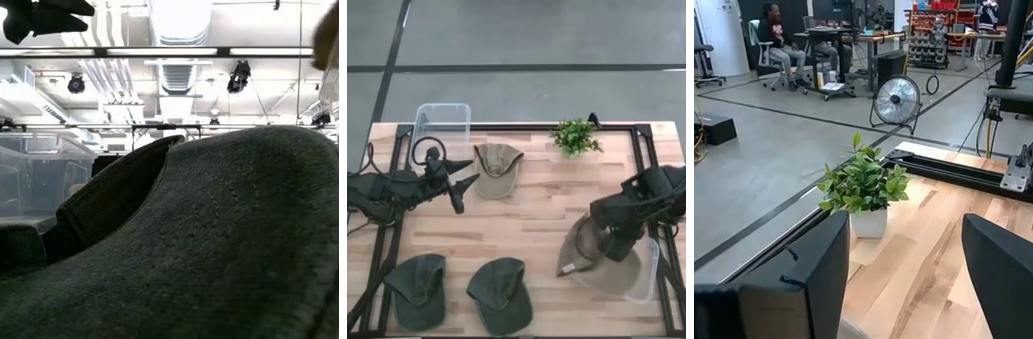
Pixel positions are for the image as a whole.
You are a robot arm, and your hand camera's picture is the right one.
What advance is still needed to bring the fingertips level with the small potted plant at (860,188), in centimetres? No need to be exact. 36 centimetres in the pointing direction.
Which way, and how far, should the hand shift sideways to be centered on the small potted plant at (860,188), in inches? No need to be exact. That's 2 inches to the left.
